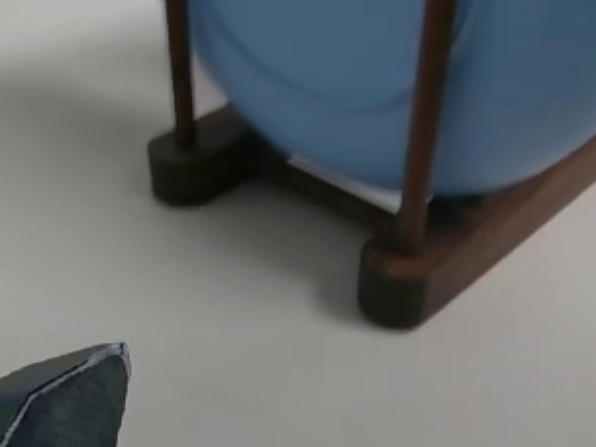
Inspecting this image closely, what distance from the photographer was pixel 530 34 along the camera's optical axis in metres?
0.184

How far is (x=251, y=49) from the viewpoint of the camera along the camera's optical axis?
246mm

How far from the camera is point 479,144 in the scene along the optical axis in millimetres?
213

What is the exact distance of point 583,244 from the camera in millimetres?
268

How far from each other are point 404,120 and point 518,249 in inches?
2.94

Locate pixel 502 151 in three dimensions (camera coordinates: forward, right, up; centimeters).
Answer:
(21.5, 5.6, 2.0)

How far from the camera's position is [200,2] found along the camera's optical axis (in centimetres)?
25.1

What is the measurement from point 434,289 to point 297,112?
7.0 centimetres

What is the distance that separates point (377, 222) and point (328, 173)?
0.034 metres

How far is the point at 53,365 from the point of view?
0.088 meters

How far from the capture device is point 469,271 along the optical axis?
244 millimetres

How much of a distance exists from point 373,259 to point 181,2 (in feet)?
0.330

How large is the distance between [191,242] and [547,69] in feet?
0.427

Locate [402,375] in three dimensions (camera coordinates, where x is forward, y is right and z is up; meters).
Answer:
(0.215, 0.029, -0.043)

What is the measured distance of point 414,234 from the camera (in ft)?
0.732

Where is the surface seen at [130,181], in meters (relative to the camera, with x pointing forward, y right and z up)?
(0.297, -0.063, 0.015)

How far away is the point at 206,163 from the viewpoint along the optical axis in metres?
0.277
